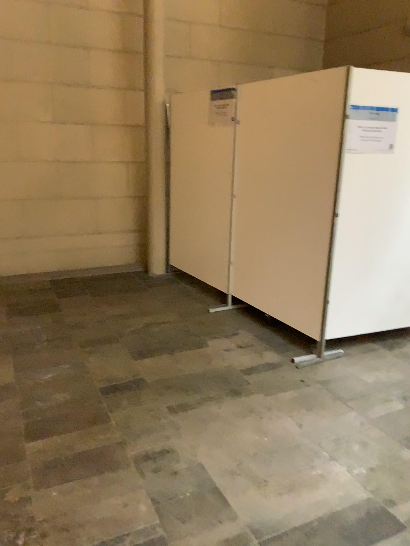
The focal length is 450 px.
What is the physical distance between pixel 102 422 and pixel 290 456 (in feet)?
3.31

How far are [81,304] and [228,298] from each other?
1379 mm

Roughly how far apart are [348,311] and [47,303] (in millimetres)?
2665

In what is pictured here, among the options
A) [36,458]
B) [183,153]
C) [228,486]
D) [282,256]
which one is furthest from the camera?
[183,153]

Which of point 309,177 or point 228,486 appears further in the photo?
point 309,177

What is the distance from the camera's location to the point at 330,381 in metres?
2.95

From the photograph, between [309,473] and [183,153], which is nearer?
[309,473]

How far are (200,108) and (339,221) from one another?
1.93m

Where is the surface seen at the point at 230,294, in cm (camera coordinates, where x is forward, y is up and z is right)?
(420, -21, 23)

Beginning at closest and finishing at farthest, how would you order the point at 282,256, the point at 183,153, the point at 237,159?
1. the point at 282,256
2. the point at 237,159
3. the point at 183,153

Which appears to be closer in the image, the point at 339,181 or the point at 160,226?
the point at 339,181

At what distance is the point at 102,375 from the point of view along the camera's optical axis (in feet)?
9.71

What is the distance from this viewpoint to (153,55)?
4566 mm

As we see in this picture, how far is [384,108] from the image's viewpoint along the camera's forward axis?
116 inches

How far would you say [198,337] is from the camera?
11.8ft

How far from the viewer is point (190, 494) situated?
197 centimetres

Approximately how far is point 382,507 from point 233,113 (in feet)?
9.92

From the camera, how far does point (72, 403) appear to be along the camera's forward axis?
2.63 meters

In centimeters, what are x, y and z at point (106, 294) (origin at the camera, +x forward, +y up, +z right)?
(449, -23, -98)

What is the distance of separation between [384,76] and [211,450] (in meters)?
2.48

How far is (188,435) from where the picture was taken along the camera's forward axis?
2.38 meters

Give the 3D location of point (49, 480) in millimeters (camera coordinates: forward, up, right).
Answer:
(2041, -939, -705)

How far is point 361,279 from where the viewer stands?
3.25 m
